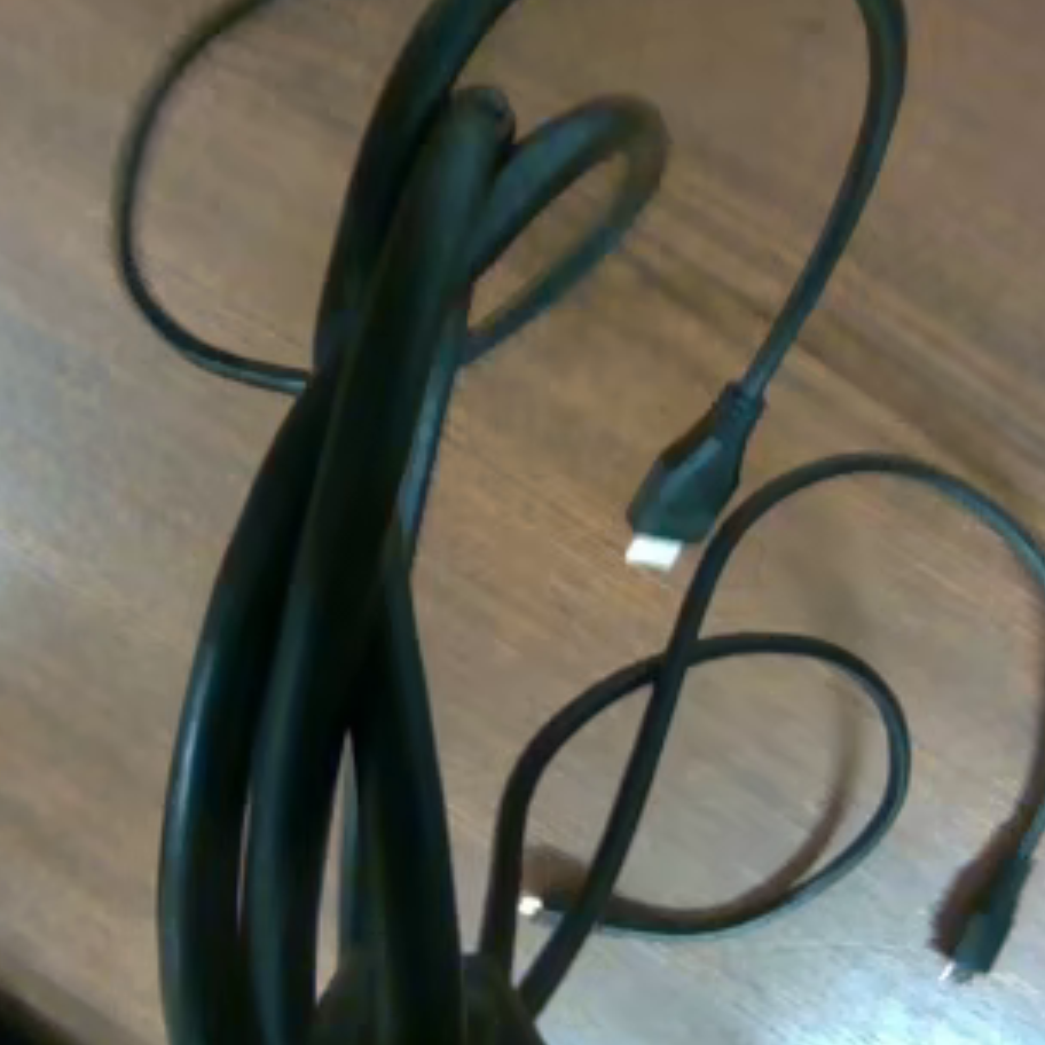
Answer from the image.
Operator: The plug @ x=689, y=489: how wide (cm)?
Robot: approximately 2.5 cm
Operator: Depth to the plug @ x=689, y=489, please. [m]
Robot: approximately 0.343 m
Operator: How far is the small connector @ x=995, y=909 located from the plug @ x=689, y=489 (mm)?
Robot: approximately 161 mm
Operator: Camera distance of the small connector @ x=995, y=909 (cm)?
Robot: approximately 34.4 cm
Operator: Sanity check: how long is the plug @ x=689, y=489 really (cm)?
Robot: approximately 6.0 cm
